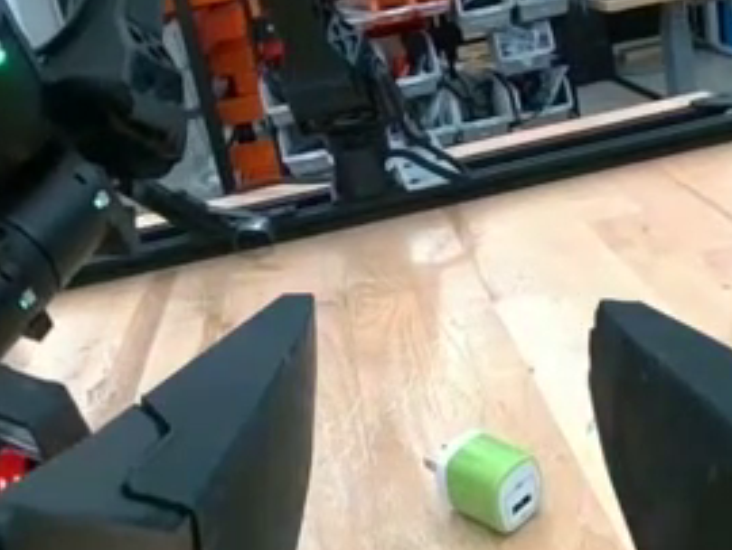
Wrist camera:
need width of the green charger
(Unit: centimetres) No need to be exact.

5

